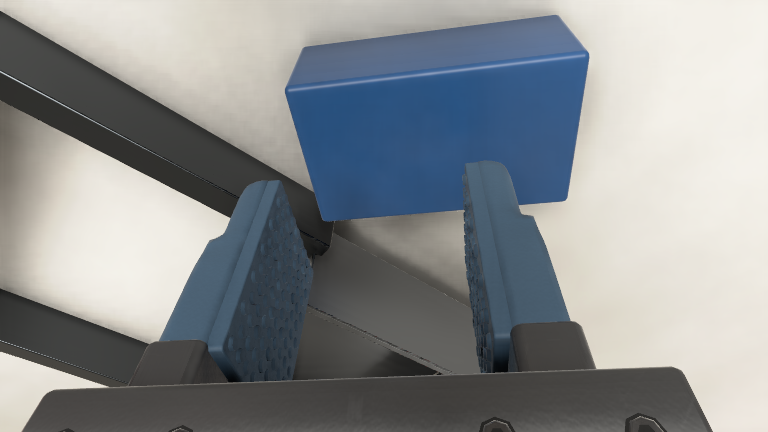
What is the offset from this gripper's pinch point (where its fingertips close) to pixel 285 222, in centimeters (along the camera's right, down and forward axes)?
(-2.5, -0.1, -0.9)

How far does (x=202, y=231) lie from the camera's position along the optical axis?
0.742 ft

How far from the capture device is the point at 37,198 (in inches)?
8.47

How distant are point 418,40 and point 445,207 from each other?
5.8 cm

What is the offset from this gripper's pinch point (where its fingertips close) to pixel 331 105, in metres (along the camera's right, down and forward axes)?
(-0.015, -0.036, 0.010)

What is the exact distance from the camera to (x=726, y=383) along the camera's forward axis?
11.93 inches

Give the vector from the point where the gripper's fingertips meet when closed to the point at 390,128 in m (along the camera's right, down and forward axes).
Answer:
(0.003, -0.030, 0.015)

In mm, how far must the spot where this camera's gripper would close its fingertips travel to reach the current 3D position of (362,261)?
81

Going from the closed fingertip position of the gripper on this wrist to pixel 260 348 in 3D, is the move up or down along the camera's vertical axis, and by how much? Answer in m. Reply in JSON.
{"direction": "down", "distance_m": 0.026}

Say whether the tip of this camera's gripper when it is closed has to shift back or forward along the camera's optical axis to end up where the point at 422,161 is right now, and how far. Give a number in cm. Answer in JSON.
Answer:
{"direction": "forward", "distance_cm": 2.2}

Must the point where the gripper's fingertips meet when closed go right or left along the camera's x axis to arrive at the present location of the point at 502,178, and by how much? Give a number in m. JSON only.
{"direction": "right", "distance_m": 0.029}

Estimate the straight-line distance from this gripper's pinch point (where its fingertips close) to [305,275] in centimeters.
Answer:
2.8

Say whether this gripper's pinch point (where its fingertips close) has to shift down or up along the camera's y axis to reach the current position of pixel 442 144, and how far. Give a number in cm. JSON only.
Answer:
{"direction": "up", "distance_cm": 2.6}

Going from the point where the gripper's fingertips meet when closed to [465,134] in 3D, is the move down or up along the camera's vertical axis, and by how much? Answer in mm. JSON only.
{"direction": "up", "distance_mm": 28}

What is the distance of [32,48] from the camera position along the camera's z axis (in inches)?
6.21

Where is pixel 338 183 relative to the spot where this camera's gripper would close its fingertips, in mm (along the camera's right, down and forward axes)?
(-15, -14, 29)

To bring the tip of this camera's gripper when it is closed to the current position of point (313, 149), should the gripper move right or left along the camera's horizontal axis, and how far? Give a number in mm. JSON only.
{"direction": "left", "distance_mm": 22}

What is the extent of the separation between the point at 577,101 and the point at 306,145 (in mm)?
85

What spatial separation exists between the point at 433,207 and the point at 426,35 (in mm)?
59

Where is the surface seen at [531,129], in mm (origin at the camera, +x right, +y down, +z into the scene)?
(47, -27, 145)
